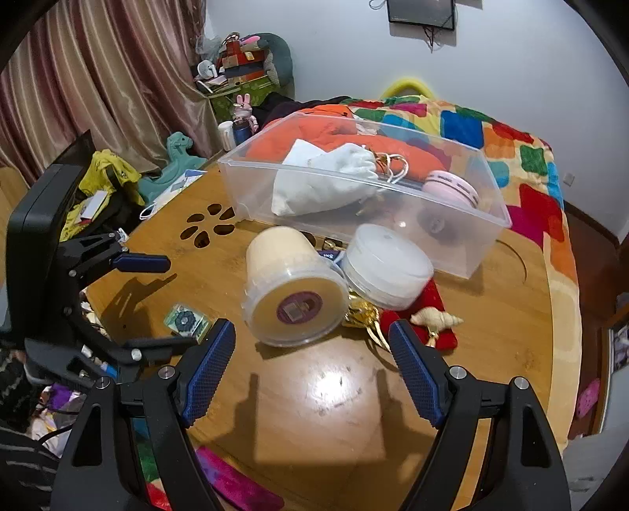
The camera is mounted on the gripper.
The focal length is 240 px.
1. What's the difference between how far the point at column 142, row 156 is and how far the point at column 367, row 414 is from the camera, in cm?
122.2
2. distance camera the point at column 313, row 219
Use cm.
22.6
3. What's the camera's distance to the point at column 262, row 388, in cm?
14.9
